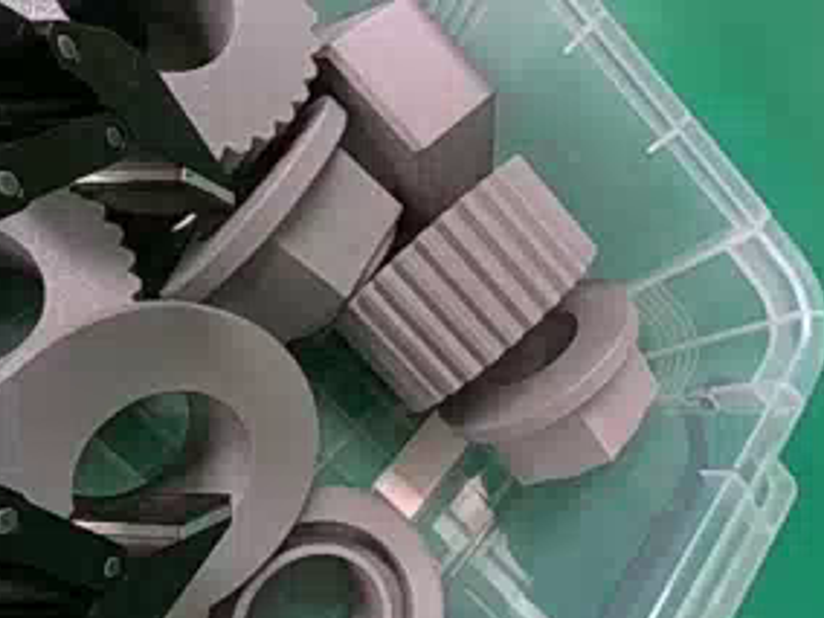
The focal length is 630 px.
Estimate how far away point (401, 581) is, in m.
0.242
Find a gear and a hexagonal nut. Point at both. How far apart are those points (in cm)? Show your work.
Gear: at (56, 239), depth ≈ 20.1 cm
Hexagonal nut: at (320, 253), depth ≈ 22.0 cm
Gap in the image plane ≈ 8.1 cm
Depth gap = 22.0 − 20.1 = 1.9 cm
Straight-line distance = √(gap in the image plane² + depth gap²) = √(8.1² + 1.9²) = 8.3 cm
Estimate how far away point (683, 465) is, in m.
0.233
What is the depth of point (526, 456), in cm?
26.8
